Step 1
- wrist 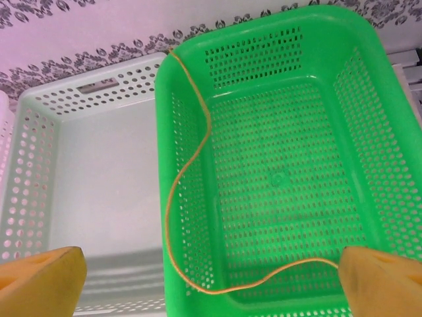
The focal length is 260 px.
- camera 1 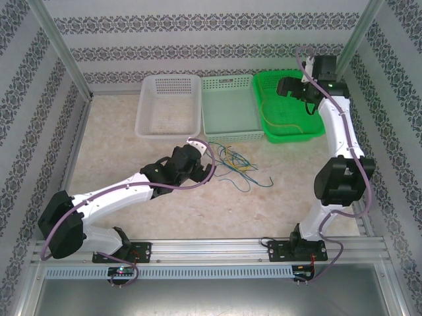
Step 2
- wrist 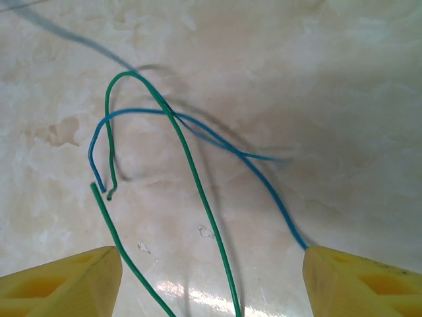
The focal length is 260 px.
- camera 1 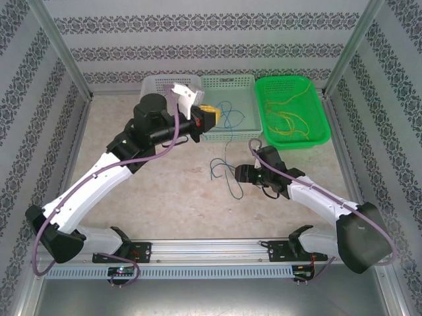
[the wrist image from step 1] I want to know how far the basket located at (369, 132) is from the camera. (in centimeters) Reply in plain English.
It's about 30.0 cm away.
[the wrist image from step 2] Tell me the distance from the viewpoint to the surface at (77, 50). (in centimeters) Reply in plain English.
Roughly 23.4 cm from the viewpoint.
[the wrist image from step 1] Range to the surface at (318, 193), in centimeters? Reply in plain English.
I'd estimate 33.3 cm.
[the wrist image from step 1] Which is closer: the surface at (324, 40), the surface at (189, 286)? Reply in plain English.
The surface at (189, 286) is nearer the lens.
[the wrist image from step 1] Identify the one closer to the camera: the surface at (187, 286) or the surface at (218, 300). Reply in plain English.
The surface at (187, 286), by the look of it.
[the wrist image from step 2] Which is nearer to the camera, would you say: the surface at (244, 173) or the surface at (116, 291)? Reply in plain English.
The surface at (116, 291), by the look of it.
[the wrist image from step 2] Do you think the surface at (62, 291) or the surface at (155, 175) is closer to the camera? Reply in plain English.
The surface at (62, 291), by the look of it.
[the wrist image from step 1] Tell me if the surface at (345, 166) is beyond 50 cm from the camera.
No.
